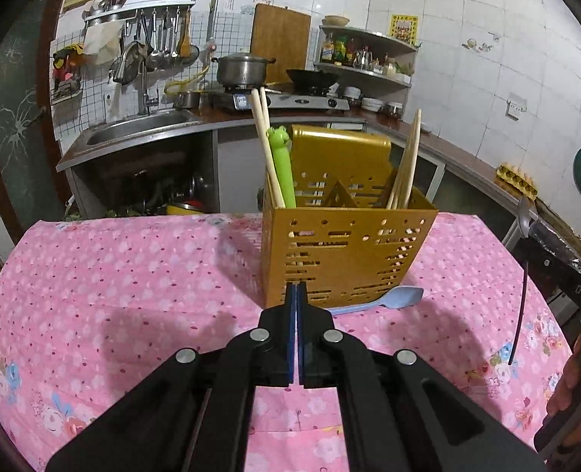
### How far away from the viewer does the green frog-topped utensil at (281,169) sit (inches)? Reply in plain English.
Around 7.9 inches.

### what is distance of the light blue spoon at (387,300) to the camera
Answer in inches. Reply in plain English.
Approximately 9.9 inches.

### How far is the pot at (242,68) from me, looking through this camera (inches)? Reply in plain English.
The depth is 34.2 inches.

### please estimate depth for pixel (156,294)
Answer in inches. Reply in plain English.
9.0 inches.

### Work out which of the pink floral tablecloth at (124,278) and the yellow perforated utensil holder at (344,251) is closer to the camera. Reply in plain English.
The nearer one is the yellow perforated utensil holder.

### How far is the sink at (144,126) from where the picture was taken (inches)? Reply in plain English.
It's about 31.1 inches away.

